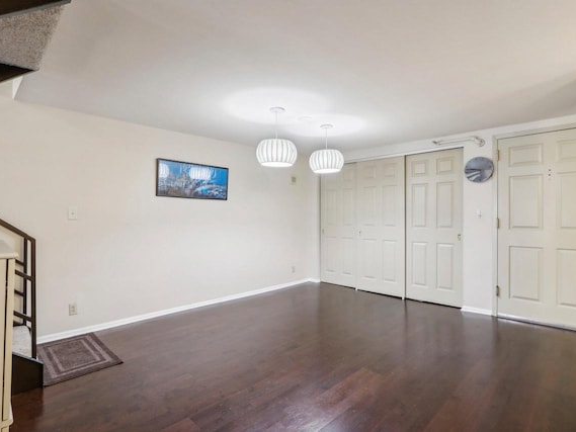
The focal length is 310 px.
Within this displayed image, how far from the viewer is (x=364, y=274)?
4.88 m

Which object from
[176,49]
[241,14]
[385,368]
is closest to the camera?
[241,14]

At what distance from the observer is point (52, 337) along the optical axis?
114 inches

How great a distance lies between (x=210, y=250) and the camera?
4.13 meters

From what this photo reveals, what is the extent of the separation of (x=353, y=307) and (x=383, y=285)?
862 millimetres

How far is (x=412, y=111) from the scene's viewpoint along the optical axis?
10.1 ft

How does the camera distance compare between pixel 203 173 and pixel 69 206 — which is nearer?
pixel 69 206

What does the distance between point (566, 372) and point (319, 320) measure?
209cm

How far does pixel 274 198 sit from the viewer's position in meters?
4.96

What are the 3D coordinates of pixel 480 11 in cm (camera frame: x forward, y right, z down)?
(157, 96, -102)

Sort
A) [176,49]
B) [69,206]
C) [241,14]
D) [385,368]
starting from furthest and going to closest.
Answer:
[69,206]
[385,368]
[176,49]
[241,14]

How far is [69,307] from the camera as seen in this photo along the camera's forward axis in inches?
119

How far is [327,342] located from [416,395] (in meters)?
0.98

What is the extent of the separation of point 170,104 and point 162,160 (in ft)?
3.15

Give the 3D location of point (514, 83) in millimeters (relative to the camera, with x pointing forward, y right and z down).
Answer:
(2413, 1740, -1018)

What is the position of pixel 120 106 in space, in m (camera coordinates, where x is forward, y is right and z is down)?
(2.92, -1.56, -1.02)

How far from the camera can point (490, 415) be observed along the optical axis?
185 cm

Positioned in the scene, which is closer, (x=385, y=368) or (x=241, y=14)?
(x=241, y=14)

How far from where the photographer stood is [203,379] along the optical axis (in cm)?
224

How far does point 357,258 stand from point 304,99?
2960mm

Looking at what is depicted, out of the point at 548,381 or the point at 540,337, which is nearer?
the point at 548,381

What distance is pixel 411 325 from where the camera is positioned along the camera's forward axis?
338 centimetres

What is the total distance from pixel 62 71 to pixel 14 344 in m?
1.96
